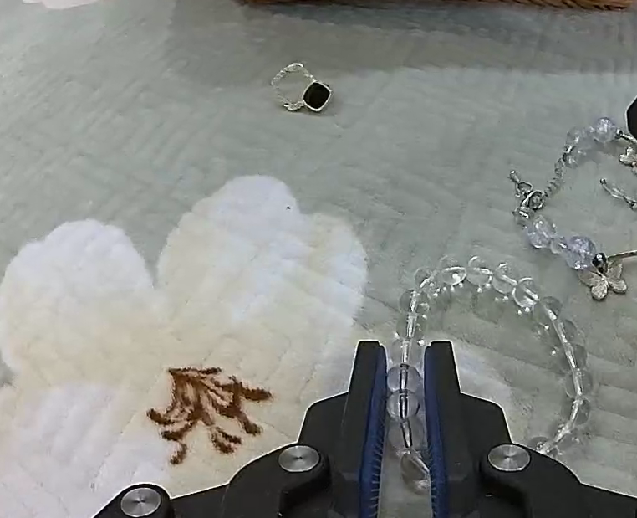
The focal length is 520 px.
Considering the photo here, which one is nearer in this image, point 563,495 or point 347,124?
point 563,495

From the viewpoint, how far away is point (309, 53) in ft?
0.671

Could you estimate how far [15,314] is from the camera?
135 millimetres

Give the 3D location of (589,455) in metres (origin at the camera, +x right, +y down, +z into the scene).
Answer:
(0.063, 0.049, 0.105)

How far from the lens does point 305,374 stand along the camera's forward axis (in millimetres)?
124

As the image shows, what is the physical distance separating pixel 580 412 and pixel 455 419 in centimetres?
4.6

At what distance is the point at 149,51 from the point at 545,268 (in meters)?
0.189

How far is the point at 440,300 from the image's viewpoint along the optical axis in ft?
0.443

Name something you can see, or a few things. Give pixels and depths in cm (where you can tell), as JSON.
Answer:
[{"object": "bed", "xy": [103, 121], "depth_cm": 18.4}, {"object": "ring", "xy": [308, 92]}, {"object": "clear bead bracelet", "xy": [508, 322]}, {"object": "butterfly bracelet", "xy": [604, 205]}]

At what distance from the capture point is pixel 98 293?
139 millimetres

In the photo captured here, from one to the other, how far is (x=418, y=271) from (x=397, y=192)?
3.0 cm

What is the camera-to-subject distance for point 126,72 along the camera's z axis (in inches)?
8.03

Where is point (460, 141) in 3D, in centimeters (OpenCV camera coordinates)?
(4.8, -4.0, 17.0)

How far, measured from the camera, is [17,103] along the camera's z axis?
0.197m

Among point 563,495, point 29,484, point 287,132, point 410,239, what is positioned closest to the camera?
point 563,495

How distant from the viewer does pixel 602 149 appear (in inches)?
6.57

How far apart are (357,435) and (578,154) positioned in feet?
0.443

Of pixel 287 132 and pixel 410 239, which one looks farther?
pixel 287 132
